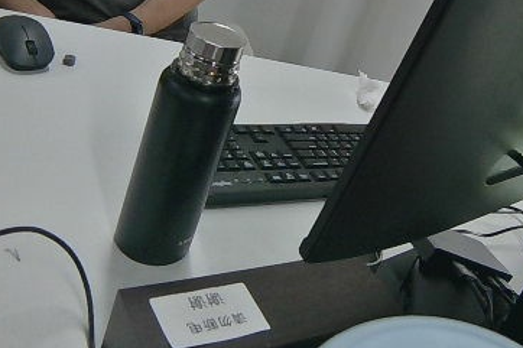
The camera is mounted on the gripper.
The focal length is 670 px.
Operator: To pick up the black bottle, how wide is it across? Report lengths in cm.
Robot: approx. 7 centimeters
